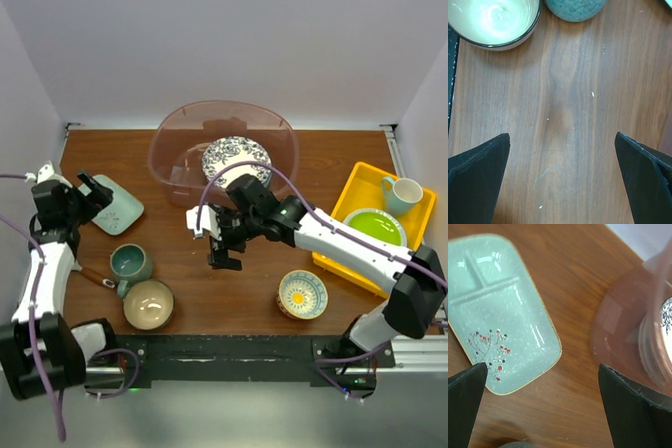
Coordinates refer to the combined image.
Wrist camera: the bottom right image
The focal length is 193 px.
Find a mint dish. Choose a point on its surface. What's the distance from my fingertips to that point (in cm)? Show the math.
Where the fingertips would meet: pixel (541, 368), depth ~ 14.8 cm
Mint dish: pixel (490, 310), depth ~ 28.1 cm
Ahead = object depth - fingertip depth = 28.1 - 14.8 = 13.3 cm
Right of the fingertips ~ -8.3 cm
Down from the fingertips ~ -6.2 cm
Straight-line distance = sqrt(ahead**2 + right**2 + down**2) = sqrt(13.3**2 + (-8.3)**2 + (-6.2)**2) = 16.9 cm
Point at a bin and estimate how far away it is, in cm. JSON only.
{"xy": [628, 325], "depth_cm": 43.9}
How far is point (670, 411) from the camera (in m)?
0.062
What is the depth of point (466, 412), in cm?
11.4
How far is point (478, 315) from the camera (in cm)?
27.1
